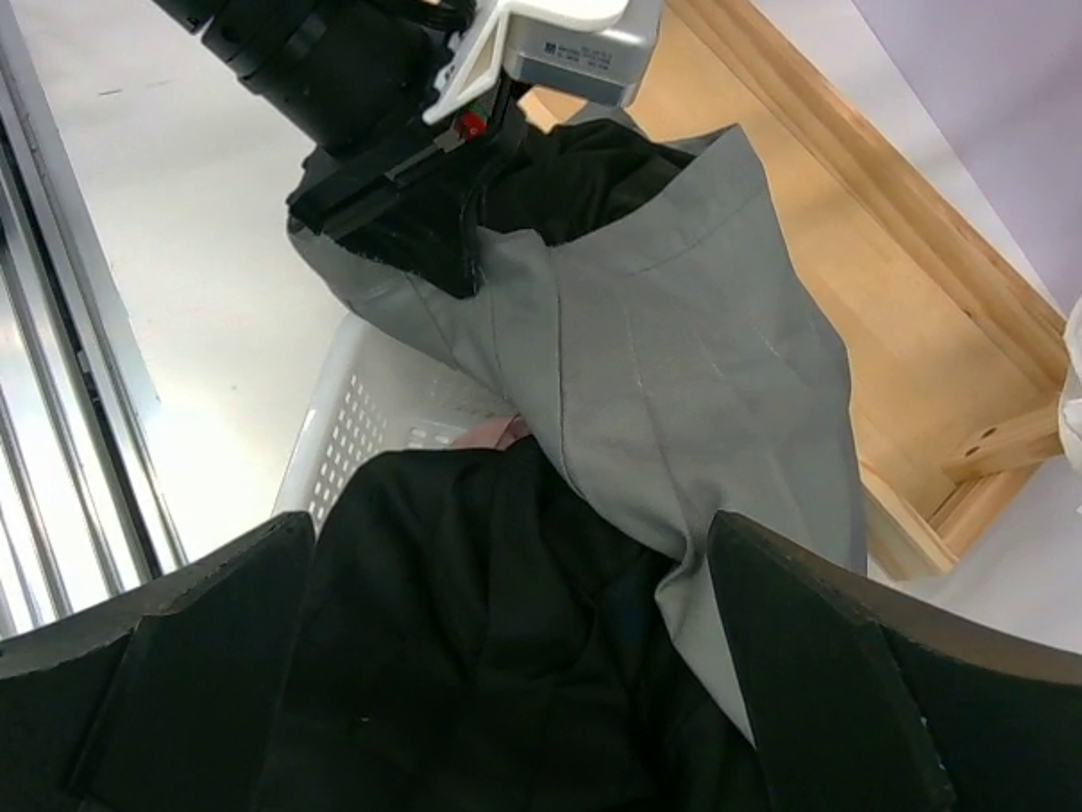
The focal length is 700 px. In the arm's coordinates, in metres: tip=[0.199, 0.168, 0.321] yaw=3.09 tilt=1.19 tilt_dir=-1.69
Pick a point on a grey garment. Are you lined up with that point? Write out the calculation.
Grey garment: at (671, 356)
Where the gripper would land if it went straight down: (440, 606)
Error right in the image: about 0.108 m
Error up in the image: about 0.120 m
Image right, in the arm's axes = (cos(yaw), sin(yaw)) = (cos(3.09), sin(3.09)) = (-0.999, 0.052)
Image up, in the arm's axes = (-sin(yaw), cos(yaw)) = (-0.052, -0.999)
Move = error right * image right + error up * image up = 0.108 * (-0.999, 0.052) + 0.120 * (-0.052, -0.999) = (-0.114, -0.114) m
New position = tip + move = (0.199, 0.168) + (-0.114, -0.114) = (0.085, 0.054) m
Distance to move = sqrt((-0.114)^2 + (-0.114)^2) = 0.161 m
Lined up (within 0.02 m)? 0.161 >= 0.02, so no
